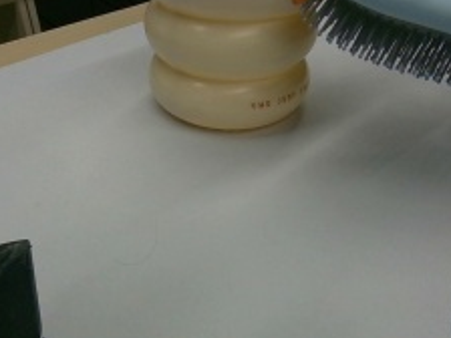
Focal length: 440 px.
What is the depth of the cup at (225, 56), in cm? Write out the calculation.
True size ~ 8.8 cm
Endpoints: (154, 56), (307, 56)
Size in pixels = 307 - 154 = 153 px
Distance from the camera = focal length * true size / size in pixels = 440 * 8.8 / 153 = 25.3 cm
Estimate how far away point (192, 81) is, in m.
0.250
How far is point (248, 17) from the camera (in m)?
0.222
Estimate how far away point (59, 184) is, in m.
0.238
